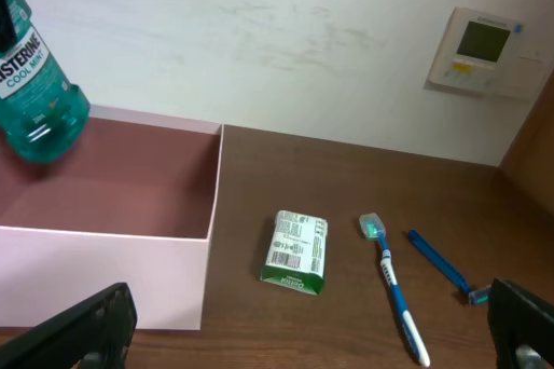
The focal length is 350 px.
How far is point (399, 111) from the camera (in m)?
0.640
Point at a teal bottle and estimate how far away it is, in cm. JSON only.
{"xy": [14, 79], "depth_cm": 25.6}
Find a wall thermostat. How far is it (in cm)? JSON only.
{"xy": [475, 56], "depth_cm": 59.5}
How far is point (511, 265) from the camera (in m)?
0.433
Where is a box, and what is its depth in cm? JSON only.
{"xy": [93, 221], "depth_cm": 34.1}
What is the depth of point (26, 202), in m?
0.342
